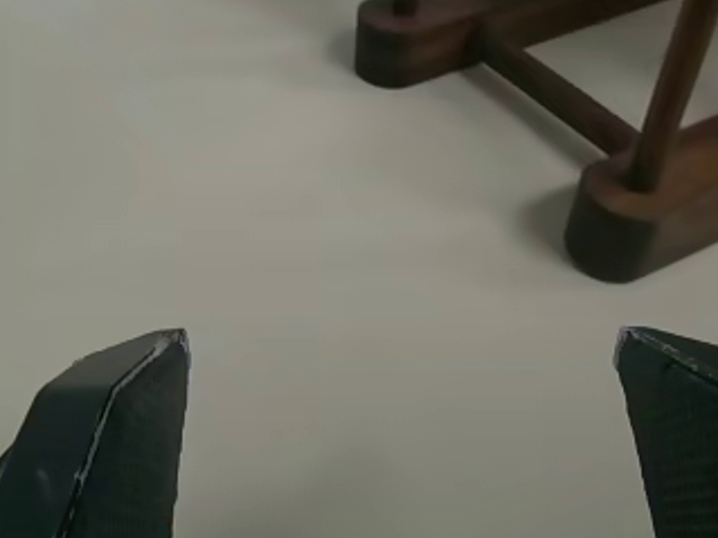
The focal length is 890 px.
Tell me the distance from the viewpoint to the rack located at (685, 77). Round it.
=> 7 inches
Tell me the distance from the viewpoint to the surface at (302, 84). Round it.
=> 10 inches
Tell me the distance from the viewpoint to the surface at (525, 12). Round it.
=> 11 inches
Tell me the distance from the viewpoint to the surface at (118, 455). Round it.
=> 3 inches
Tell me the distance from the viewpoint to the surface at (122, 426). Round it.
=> 3 inches
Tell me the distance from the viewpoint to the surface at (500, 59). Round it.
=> 10 inches
